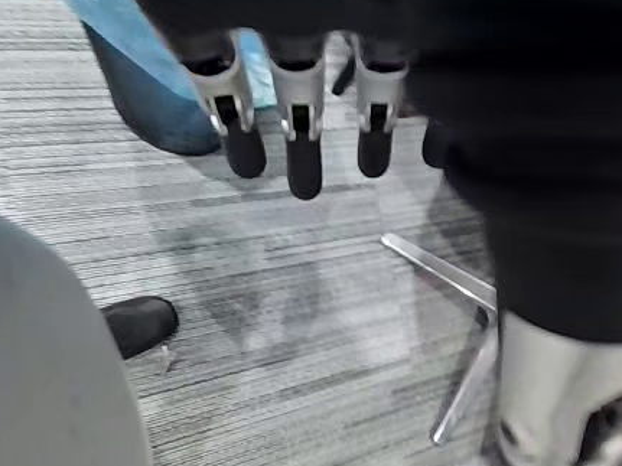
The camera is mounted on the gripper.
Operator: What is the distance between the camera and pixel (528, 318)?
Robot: Approximately 6.4 centimeters.
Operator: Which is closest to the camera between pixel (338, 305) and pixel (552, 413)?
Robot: Pixel (552, 413).
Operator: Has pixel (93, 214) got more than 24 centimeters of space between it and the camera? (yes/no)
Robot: Yes.
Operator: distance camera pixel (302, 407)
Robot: Approximately 58.1 centimeters.
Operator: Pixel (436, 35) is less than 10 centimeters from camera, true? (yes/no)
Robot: Yes.
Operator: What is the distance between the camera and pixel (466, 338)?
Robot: Approximately 68.2 centimeters.
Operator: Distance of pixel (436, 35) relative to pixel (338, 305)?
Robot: Approximately 58.8 centimeters.
